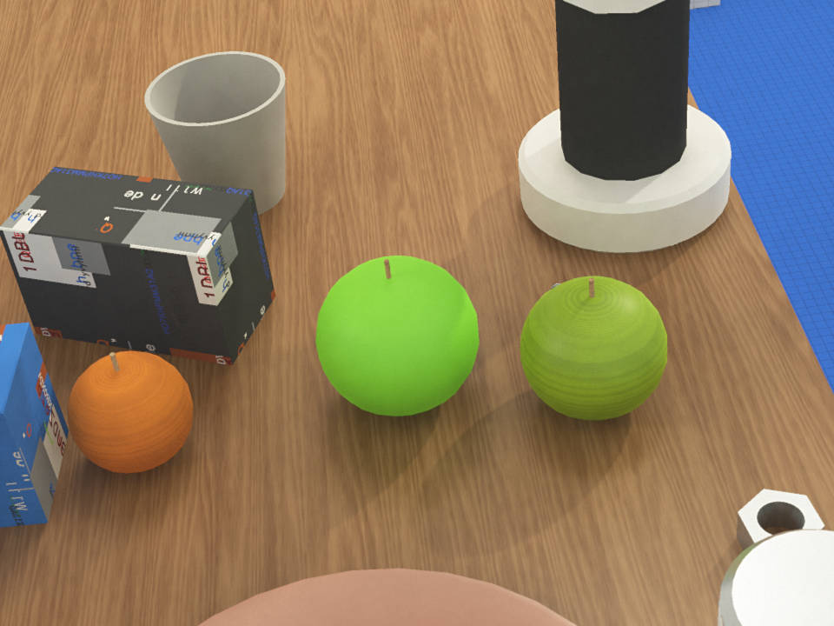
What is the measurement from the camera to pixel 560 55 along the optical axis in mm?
765

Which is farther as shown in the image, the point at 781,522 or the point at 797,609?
the point at 781,522

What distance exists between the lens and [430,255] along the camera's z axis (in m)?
0.811

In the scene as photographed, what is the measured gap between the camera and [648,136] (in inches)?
30.34

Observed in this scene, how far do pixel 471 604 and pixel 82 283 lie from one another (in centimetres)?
29.0

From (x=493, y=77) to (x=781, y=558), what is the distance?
0.553 meters

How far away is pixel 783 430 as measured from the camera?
0.676 meters

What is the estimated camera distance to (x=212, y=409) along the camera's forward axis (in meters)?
0.730

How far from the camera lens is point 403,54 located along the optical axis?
0.994 m

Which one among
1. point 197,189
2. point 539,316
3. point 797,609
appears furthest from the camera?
point 197,189

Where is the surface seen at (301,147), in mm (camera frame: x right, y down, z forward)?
(-76, -108, 914)

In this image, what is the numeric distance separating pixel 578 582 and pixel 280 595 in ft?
0.431

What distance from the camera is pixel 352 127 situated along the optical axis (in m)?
0.926

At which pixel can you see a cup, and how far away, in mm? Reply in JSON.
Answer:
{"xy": [228, 142], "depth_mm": 810}

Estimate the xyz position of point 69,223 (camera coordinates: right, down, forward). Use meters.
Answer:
(-0.185, -0.048, 0.741)

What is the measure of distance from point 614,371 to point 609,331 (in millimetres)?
19

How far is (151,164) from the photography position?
917mm

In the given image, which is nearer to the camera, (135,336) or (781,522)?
(781,522)
